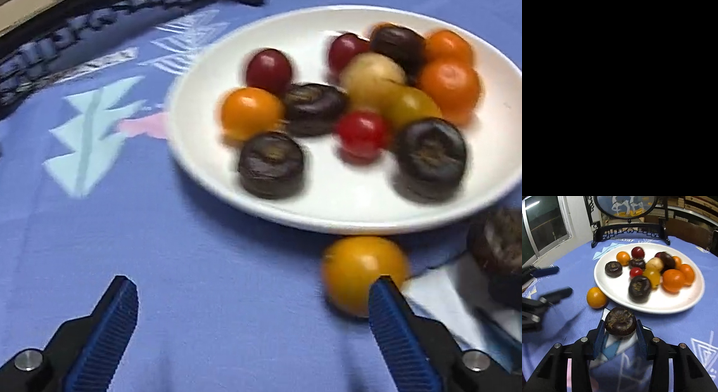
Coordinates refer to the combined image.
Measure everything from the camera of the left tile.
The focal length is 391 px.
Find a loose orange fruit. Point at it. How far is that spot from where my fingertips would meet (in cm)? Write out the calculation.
Where the fingertips would meet: pixel (250, 285), depth ≈ 13.1 cm
Loose orange fruit: pixel (363, 273), depth ≈ 15.1 cm
Ahead = object depth − fingertip depth = 15.1 − 13.1 = 2.0 cm
Right of the fingertips ≈ 4.6 cm
Down from the fingertips ≈ 0.2 cm
Total distance = √(ahead² + right² + down²) = √(2.0² + 4.6² + 0.2²) = 5.0 cm
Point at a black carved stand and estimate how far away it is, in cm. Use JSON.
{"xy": [106, 15], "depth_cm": 42.1}
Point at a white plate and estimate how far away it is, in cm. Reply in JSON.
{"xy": [521, 147], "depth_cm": 18.7}
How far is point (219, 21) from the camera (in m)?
0.450
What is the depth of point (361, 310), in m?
0.154
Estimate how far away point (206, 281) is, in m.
0.196
